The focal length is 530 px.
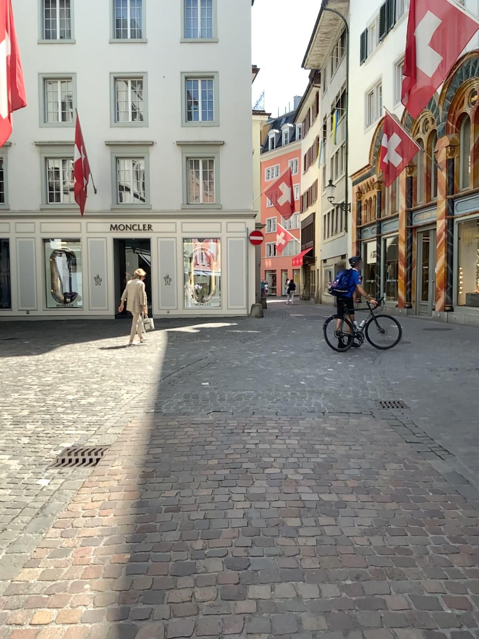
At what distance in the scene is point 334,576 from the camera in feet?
8.23

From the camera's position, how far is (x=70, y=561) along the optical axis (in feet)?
8.79

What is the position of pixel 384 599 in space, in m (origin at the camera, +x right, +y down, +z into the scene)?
(0.63, 1.23, 2.34)

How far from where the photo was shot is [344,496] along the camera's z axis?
11.2 feet

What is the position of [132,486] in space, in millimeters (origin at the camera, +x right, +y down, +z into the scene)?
(-734, 1146, 3621)

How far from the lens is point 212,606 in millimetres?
2297

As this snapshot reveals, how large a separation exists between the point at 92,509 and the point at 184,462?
941mm

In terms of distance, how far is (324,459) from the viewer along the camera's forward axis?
409 cm

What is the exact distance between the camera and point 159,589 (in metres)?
2.43

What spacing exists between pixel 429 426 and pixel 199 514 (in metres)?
2.63

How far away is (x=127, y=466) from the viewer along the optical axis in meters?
4.00

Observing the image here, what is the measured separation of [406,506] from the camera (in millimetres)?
3283

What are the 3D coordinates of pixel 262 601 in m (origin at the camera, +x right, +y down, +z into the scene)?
(0.09, 1.23, 2.32)

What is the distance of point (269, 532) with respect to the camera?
294 cm
